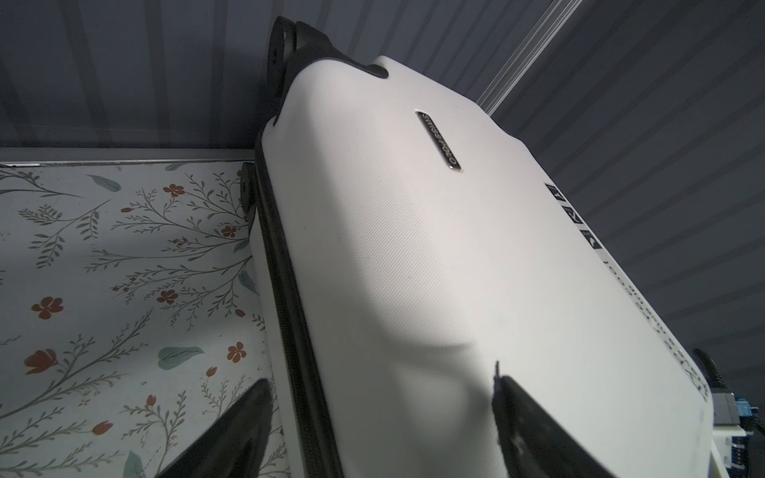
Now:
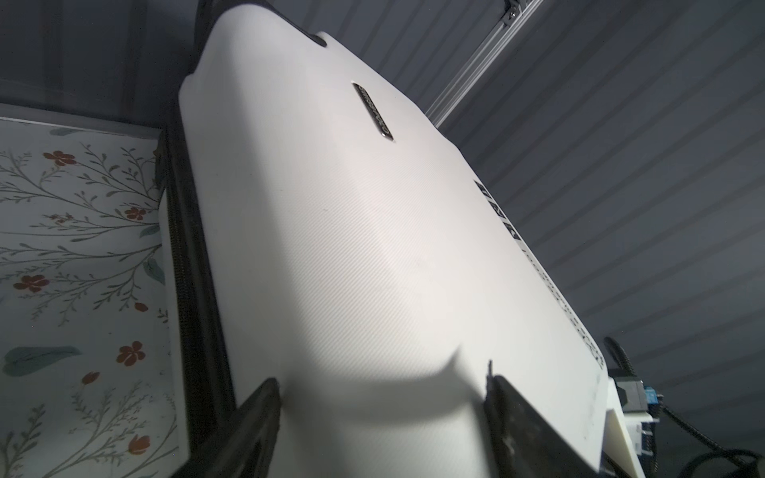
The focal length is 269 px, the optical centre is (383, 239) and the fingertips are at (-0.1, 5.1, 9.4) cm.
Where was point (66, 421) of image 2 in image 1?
[200, 405]
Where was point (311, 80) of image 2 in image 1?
[380, 128]
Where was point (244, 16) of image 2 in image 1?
[318, 75]
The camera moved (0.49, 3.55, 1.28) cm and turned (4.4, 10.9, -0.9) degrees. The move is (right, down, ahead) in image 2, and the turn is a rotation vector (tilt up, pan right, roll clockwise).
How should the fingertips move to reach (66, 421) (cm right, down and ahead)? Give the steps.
In image 1: (200, 405)
Lens distortion: small, but non-square pixels can throw off triangulation
Depth ≈ 17.0 cm
Right of the camera ≈ -20.1 cm
Down from the camera ≈ 10.8 cm
Offset = (right, down, depth) - fingertips = (-20.1, 10.8, 17.0) - (-0.1, 5.1, 9.4) = (-20.0, 5.7, 7.6) cm
If I closed now, would that point be between the fingertips? no
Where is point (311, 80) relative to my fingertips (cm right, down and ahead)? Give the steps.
In image 1: (380, 128)
Lens distortion: small
With the camera's turn undone = (380, 128) rotated by (-4.4, -10.9, 0.9) degrees = (330, 149)
Disparity in y = 149 - 80 = 69 px
Pixels from centre = 149 - 239 = -90 px
Depth = (focal length * move down - pixels from centre * move ahead) / disparity = (269 * 3.55 - (-90) * 1.28) / 69 = (954.95 - (-115.2)) / 69 = 1070.15 / 69 = 15.5 cm
Right of the camera ≈ -4.1 cm
Down from the camera ≈ -8.6 cm
Offset = (right, down, depth) - fingertips = (-4.1, -8.6, 15.5) - (-0.1, 5.1, 9.4) = (-4.0, -13.7, 6.1) cm
If I closed now, would that point be between the fingertips? no
